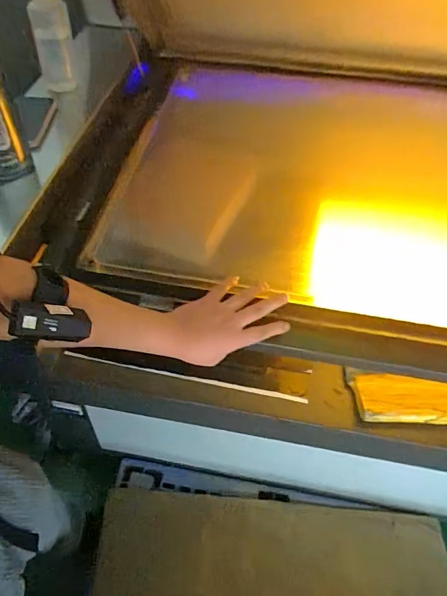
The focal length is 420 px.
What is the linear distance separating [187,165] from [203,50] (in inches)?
11.47

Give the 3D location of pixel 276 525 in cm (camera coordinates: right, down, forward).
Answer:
(16.4, 70.2, 122.3)

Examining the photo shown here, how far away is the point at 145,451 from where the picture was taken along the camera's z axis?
1.282 meters

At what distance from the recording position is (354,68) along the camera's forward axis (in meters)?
1.136

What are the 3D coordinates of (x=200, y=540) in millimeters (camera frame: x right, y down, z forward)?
(-70, 752, 1200)

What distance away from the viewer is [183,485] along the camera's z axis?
1.280 m

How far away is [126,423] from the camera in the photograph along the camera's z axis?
1.220 metres

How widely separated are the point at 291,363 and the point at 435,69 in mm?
805

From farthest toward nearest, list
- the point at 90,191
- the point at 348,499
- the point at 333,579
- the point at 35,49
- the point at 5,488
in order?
the point at 348,499 → the point at 333,579 → the point at 35,49 → the point at 90,191 → the point at 5,488

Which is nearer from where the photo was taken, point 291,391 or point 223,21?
point 291,391

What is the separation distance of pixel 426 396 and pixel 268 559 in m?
0.740

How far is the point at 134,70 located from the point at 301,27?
15.14 inches

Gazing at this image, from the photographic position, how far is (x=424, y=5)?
3.272 feet

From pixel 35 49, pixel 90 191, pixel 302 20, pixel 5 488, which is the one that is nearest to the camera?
pixel 5 488

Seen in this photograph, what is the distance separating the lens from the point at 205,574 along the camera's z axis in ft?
3.740

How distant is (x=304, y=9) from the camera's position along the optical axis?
100.0cm

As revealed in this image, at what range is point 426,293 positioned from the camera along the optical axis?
1.181 metres

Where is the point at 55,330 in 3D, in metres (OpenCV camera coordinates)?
(-0.156, 0.031, 0.374)

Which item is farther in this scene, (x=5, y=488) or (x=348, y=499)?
(x=348, y=499)

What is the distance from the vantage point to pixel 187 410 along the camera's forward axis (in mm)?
809

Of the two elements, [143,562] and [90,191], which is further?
[143,562]

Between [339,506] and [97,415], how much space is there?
0.808m

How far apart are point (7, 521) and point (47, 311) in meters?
0.390
